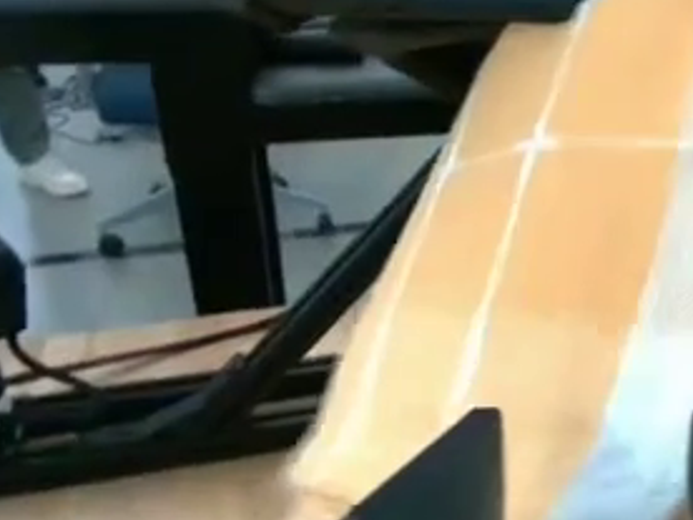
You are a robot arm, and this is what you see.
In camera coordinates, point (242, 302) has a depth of 0.86 m.
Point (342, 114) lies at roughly 0.76 m from the camera.
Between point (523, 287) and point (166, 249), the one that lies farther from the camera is point (166, 249).
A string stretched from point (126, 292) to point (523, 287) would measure 2.27 m.
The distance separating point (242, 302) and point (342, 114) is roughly 0.22 m.
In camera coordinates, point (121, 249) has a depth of 2.55 m.
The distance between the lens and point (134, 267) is 2.46 m.
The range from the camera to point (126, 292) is 2.34 m.
